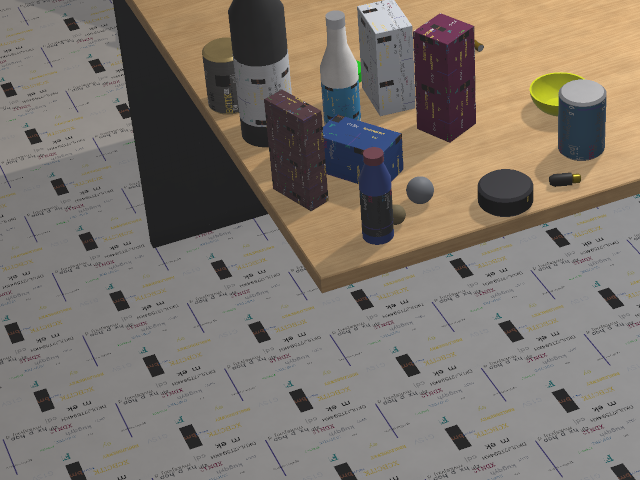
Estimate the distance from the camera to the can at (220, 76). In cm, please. 304
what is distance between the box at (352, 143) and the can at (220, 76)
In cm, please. 29
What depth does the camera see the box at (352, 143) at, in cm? 287
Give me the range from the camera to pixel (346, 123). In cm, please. 292
